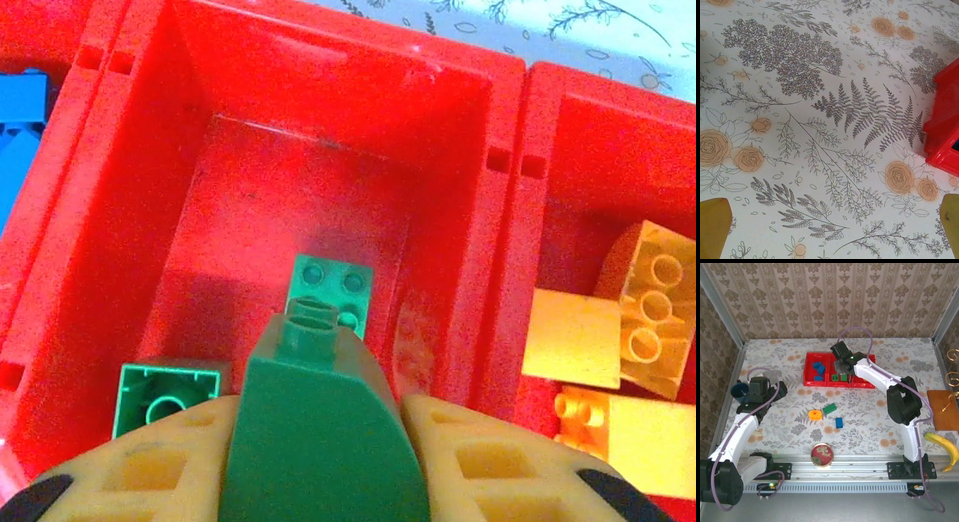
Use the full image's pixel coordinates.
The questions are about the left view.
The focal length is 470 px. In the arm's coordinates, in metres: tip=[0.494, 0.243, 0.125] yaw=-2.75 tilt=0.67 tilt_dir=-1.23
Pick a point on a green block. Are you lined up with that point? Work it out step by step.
Green block: at (320, 429)
Spot straight below the gripper: (323, 420)
Error right in the picture ≈ -0.001 m
Error up in the picture ≈ 0.003 m
Picture right, in the arm's axes = (cos(yaw), sin(yaw)) = (cos(-2.75), sin(-2.75)) = (-0.924, -0.382)
Picture up, in the arm's axes = (-sin(yaw), cos(yaw)) = (0.382, -0.924)
Move = error right · picture right + error up · picture up = -0.001 · (-0.924, -0.382) + 0.003 · (0.382, -0.924) = (0.002, -0.002) m
Target = tip + move = (0.494, 0.243) + (0.002, -0.002) = (0.496, 0.241) m
Distance to move = √(0.002² + (-0.002)²) = 0.003 m
Lined up (within 0.02 m)? 0.003 < 0.02, so yes
